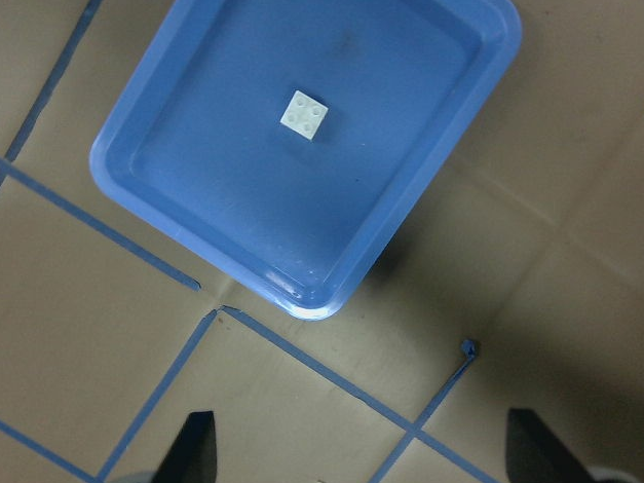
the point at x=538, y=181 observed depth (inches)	17.8
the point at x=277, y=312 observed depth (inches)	18.7
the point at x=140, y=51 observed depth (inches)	17.3
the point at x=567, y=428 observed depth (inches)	19.2
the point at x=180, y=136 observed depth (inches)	17.6
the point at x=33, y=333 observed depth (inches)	18.9
